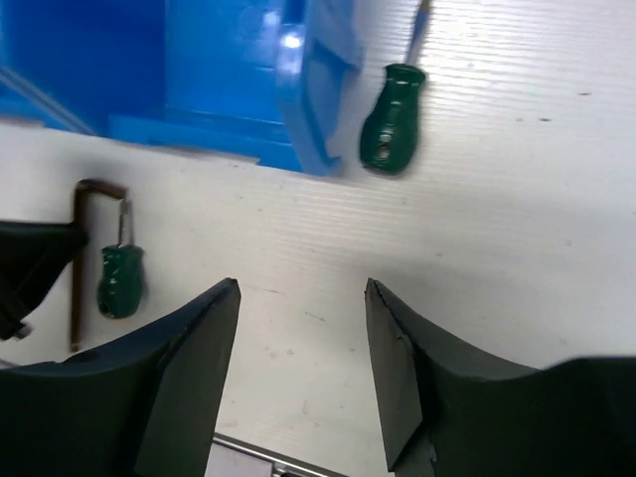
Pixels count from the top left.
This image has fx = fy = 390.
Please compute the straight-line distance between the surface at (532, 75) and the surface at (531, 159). Around 4.6 cm.
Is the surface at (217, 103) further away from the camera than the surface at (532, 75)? Yes.
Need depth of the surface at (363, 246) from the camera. Around 26.9 cm.
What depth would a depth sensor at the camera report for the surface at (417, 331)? Around 9.4 cm.
